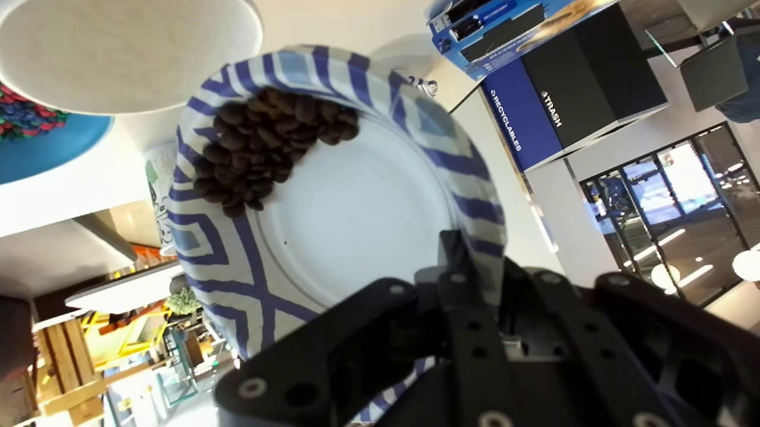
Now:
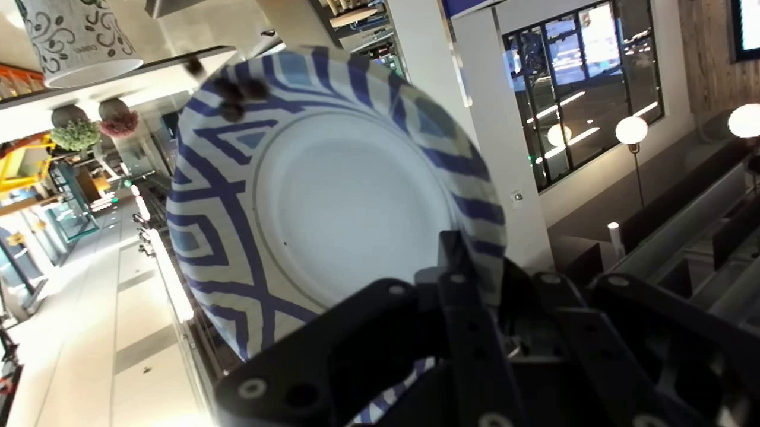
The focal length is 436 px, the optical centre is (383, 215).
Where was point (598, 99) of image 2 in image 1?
[703, 236]
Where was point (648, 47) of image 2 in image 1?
[747, 179]
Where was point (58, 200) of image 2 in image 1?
[166, 364]
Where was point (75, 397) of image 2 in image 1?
out of view
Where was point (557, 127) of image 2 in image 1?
[660, 267]
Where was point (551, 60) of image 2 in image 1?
[638, 200]
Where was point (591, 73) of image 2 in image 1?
[687, 210]
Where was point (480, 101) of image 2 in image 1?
[567, 246]
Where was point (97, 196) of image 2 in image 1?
[201, 359]
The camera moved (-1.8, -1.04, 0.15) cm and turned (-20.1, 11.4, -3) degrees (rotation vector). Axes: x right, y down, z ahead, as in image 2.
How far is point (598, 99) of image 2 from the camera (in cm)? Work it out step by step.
Same point in image 1: (703, 236)
Lens distortion: small
With the camera's turn undone = (703, 236) rotated by (20.1, -11.4, 3) degrees = (596, 99)
Parallax in x = 596 − 598 = -2 px, too small to triangulate
Estimated depth ≈ 434.4 cm
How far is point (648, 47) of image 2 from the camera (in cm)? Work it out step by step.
Same point in image 1: (747, 179)
Lens distortion: small
With the camera's turn undone = (747, 179) rotated by (20.1, -11.4, 3) degrees = (646, 47)
Parallax in x = 646 − 648 = -2 px, too small to triangulate
Estimated depth ≈ 442.6 cm
